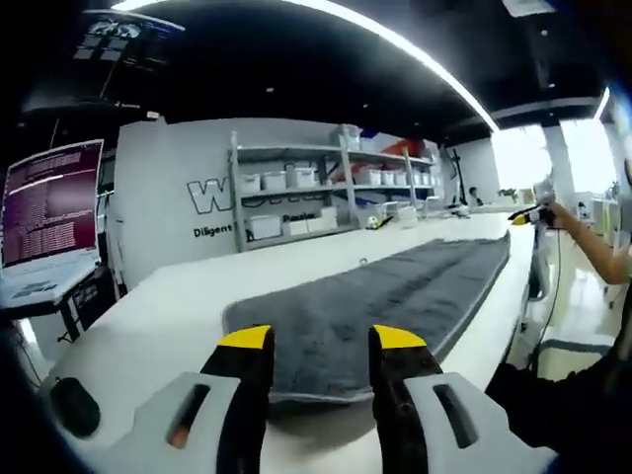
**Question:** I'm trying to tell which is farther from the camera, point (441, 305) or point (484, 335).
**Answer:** Point (441, 305), by depth.

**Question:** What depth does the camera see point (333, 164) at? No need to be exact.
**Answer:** Roughly 345cm.

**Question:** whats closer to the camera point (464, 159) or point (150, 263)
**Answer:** Point (150, 263) is closer to the camera.

